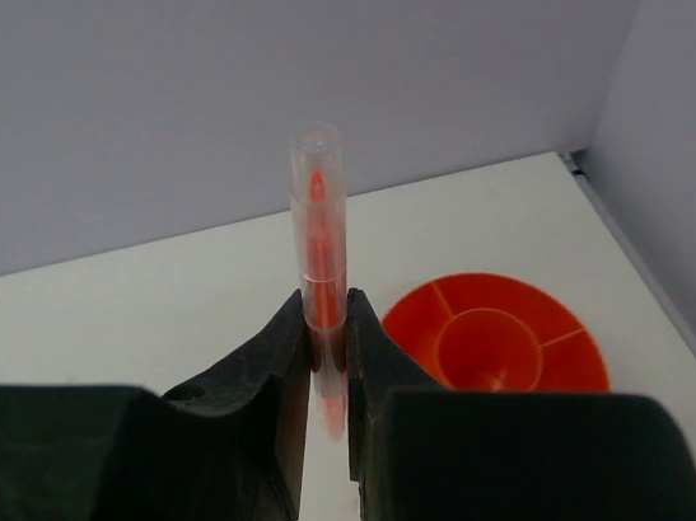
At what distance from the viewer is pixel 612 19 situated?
1.401ft

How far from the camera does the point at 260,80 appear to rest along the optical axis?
40.9 cm

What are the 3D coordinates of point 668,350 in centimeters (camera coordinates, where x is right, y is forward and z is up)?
(26.1, 40.5, -7.3)

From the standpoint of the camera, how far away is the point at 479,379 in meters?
0.34

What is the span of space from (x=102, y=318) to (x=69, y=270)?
3.28 inches

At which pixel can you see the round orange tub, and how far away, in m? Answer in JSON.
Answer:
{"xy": [496, 334], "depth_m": 0.322}

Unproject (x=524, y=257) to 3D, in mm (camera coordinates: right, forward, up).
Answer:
(168, 473, 3)

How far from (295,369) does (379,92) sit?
0.38m

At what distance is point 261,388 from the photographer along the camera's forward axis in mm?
79

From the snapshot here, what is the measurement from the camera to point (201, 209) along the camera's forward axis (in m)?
0.51

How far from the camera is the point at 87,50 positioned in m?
0.36

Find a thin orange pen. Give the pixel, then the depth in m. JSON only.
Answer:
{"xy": [317, 243], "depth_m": 0.114}

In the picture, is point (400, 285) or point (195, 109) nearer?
point (195, 109)

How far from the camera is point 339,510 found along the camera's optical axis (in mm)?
367

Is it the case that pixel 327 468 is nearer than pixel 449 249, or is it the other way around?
pixel 327 468

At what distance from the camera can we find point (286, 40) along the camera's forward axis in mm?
386

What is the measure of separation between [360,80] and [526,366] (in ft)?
0.89

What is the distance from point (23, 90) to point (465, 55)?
0.36m

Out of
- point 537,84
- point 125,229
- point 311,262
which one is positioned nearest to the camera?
point 311,262
